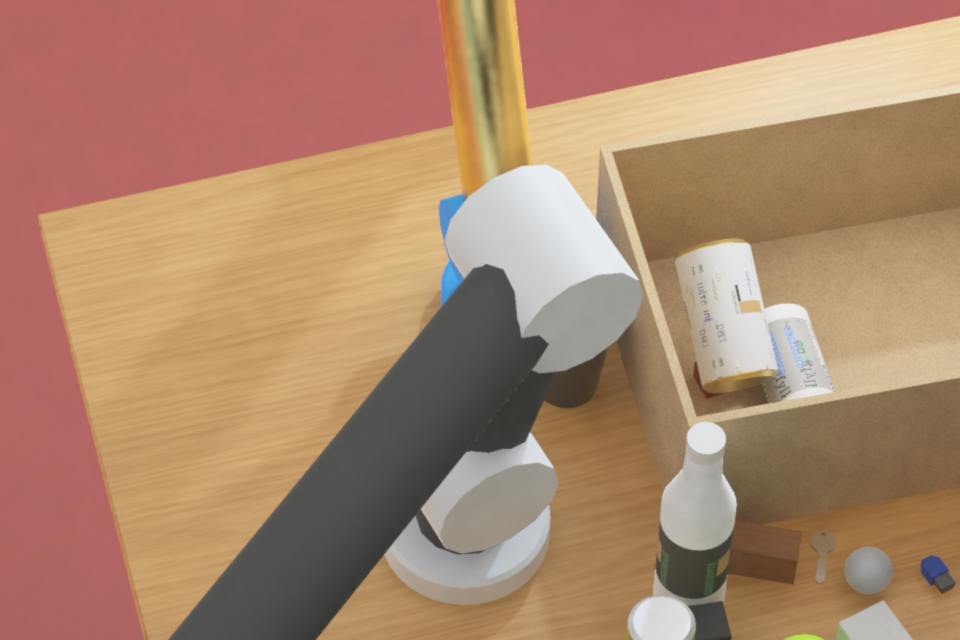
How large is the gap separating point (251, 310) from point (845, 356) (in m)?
0.531

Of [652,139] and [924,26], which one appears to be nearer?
[652,139]

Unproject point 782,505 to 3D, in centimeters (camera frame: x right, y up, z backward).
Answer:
(25.6, -15.7, -260.2)

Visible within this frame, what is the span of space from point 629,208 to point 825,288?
253 mm

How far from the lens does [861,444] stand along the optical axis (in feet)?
8.373

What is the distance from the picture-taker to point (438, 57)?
3887mm

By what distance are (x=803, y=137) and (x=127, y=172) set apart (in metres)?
1.301

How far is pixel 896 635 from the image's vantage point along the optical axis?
250.4cm

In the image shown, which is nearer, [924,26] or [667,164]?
[667,164]

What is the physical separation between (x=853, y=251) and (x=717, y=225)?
13.1cm

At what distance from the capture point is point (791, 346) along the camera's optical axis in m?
2.656

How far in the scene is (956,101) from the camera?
2.694 meters

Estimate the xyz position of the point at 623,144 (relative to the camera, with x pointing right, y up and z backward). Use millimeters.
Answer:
(124, 151, -2648)

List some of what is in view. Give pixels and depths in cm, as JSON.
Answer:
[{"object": "plug", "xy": [937, 573], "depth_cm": 257.5}, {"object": "ball", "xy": [868, 570], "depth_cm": 254.9}]

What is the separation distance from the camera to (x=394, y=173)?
284.7cm

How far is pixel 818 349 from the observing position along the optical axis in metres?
2.669

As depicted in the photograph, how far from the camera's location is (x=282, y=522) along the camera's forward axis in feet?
7.351

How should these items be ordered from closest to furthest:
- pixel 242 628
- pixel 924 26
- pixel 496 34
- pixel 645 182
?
pixel 242 628
pixel 496 34
pixel 645 182
pixel 924 26
